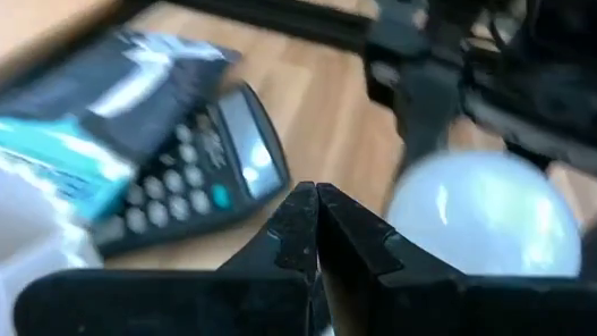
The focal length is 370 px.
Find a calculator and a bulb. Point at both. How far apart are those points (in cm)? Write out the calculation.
Calculator: at (215, 176), depth: about 25.4 cm
Bulb: at (479, 209), depth: about 11.8 cm
Difference in the image plane: about 10.6 cm
Depth difference = 25.4 - 11.8 = 13.6 cm
Straight-line distance = sqrt(difference in the image plane^2 + depth difference^2) = sqrt(10.6^2 + 13.6^2) = 17.2 cm
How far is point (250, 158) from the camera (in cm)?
26.0
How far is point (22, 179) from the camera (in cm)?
12.8
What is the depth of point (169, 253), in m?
0.240
